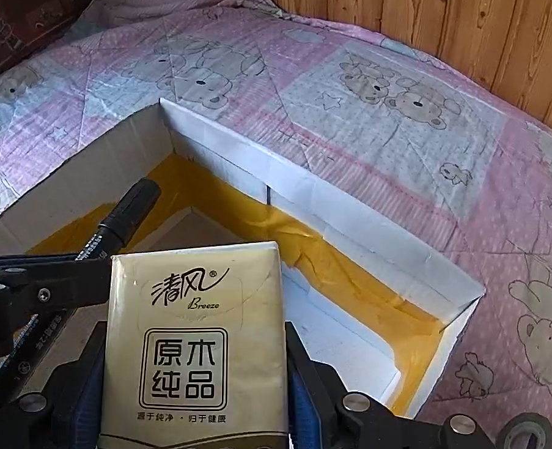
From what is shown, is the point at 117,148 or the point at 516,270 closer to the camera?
the point at 117,148

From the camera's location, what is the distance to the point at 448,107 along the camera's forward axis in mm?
419

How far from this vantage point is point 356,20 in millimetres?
507

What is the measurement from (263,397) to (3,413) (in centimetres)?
6.2

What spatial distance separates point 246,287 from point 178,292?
0.063 feet

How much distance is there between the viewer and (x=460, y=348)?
254 millimetres

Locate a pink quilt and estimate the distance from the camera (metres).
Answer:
(378, 88), 0.435 metres

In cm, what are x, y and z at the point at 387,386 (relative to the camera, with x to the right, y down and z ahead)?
(8.1, 10.8, 23.5)

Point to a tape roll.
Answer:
(527,443)

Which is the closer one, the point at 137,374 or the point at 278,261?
the point at 137,374

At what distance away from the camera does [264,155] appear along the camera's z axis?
198mm

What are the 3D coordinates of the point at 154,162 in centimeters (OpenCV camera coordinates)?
(-8.5, -4.5, 25.5)

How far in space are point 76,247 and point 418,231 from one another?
10.84 inches

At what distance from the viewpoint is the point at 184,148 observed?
249mm

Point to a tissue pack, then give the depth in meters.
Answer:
(191, 363), 0.090 meters

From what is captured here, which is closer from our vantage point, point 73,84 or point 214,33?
point 73,84

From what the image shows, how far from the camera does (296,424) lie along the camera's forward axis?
8.6 cm

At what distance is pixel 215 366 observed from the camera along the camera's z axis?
0.296 ft

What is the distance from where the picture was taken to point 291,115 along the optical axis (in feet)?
1.32

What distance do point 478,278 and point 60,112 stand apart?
51.1 cm
